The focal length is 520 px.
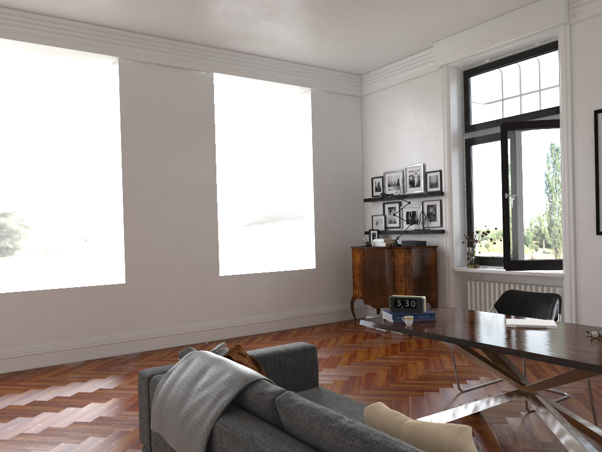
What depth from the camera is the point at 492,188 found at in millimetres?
6934

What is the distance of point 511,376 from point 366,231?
5.20m

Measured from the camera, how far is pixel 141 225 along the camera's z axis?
6582 mm

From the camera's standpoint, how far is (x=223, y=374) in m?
2.56

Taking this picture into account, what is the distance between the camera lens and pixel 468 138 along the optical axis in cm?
720

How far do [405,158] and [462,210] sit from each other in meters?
1.19

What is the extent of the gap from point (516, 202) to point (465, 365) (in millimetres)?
2048

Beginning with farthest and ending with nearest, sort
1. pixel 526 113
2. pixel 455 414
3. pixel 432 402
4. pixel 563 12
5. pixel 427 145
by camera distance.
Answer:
pixel 427 145
pixel 526 113
pixel 563 12
pixel 432 402
pixel 455 414

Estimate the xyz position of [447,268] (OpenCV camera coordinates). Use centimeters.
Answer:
(203, 42, 721)

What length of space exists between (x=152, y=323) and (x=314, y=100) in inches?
162

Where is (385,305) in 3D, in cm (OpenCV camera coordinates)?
(118, 96, 729)

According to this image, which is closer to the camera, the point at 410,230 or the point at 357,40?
the point at 357,40

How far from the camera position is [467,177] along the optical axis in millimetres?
7241

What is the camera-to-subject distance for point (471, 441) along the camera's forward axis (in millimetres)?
1678

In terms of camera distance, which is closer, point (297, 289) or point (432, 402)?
point (432, 402)

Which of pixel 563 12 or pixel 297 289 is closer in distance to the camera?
pixel 563 12

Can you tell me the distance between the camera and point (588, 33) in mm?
5583

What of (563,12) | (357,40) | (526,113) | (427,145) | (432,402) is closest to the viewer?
(432,402)

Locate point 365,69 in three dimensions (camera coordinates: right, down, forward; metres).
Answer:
(1.03, -2.66, 8.29)

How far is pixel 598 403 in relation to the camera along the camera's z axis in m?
4.24

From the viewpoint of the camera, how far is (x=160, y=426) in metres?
2.70

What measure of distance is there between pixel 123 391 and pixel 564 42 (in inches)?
232

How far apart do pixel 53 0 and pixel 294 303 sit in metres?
4.93
